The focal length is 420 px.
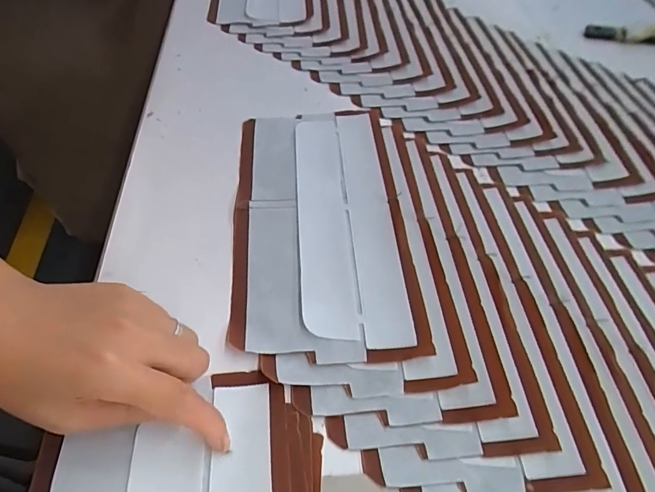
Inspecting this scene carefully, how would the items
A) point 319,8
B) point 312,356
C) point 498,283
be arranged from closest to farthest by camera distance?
point 312,356 < point 498,283 < point 319,8

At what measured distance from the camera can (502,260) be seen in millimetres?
296

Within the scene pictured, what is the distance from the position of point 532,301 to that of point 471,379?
0.07 meters

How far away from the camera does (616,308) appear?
281 millimetres

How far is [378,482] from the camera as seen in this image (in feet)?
0.73

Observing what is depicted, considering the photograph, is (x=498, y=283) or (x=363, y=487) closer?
(x=363, y=487)

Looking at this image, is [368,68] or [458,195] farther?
[368,68]

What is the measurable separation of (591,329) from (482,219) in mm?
102

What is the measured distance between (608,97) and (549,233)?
7.45 inches

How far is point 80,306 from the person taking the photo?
0.692 ft

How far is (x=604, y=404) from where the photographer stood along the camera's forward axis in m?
0.24

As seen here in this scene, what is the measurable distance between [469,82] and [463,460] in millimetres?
332

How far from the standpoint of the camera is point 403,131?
0.39m

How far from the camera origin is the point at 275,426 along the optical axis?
231 mm

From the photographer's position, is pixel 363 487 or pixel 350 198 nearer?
pixel 363 487

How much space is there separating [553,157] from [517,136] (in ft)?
0.12

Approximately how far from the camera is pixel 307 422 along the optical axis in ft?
0.77

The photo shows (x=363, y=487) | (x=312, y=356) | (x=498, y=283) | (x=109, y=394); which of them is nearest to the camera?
(x=109, y=394)

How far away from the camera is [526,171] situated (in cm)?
36.5

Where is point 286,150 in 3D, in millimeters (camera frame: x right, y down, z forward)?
(-36, -83, 365)

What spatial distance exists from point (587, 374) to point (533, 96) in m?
0.28

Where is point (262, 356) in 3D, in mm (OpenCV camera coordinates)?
(-39, 67, 255)

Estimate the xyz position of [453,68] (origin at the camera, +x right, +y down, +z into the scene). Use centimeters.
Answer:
(12.4, -17.4, 41.4)
